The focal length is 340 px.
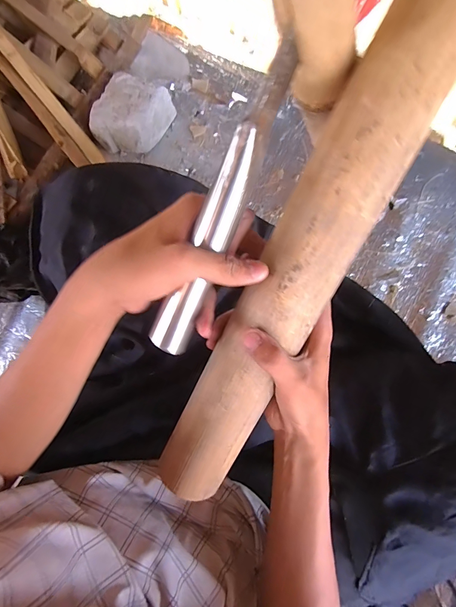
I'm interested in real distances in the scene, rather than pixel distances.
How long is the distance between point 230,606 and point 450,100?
1496 millimetres

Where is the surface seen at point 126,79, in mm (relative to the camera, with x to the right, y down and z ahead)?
(-194, -427, 650)

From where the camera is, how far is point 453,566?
0.391 meters

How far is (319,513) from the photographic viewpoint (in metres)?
0.317

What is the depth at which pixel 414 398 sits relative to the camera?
435mm

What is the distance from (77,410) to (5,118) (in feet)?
1.751

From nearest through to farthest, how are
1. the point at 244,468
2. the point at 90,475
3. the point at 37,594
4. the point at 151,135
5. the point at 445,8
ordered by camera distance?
the point at 445,8 → the point at 37,594 → the point at 90,475 → the point at 244,468 → the point at 151,135

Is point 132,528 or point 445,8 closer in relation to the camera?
point 445,8

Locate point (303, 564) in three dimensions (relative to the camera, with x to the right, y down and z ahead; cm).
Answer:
(7.1, 24.4, 31.8)

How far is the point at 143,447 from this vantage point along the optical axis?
0.416m

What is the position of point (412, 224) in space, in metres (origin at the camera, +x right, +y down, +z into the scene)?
(0.351, -0.151, 0.649)

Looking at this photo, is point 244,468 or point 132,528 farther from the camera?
point 244,468

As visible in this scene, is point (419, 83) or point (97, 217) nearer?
point (419, 83)

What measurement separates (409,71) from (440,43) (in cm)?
2.2

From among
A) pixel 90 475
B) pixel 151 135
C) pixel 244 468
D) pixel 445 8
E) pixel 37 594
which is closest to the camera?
pixel 445 8

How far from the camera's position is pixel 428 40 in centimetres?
20.8

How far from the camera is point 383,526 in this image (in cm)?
39.0

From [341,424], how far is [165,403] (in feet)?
0.729

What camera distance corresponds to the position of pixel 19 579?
0.762ft

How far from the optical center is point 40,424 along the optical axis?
0.326 meters

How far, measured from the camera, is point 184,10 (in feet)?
4.870

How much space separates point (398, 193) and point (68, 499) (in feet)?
2.360

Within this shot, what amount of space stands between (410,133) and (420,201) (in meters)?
0.503
